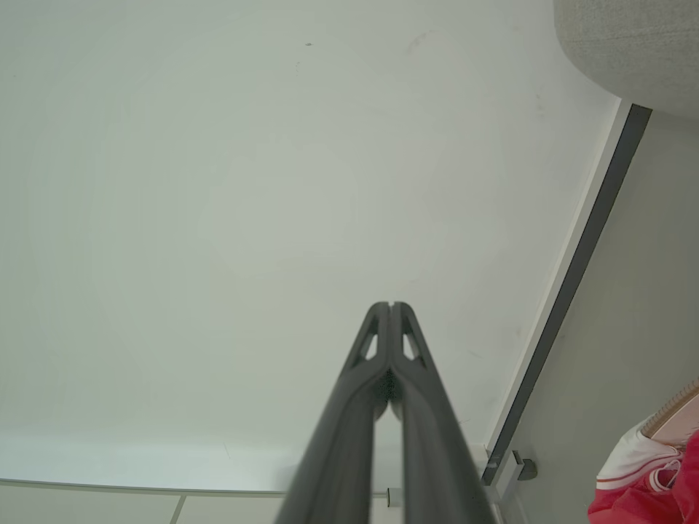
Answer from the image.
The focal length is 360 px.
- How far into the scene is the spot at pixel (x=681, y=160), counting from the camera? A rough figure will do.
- approximately 51 centimeters
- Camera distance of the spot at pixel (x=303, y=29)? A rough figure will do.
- approximately 57 centimeters
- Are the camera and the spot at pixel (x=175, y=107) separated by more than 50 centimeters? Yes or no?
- yes
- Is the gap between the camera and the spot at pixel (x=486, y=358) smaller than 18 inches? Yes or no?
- no
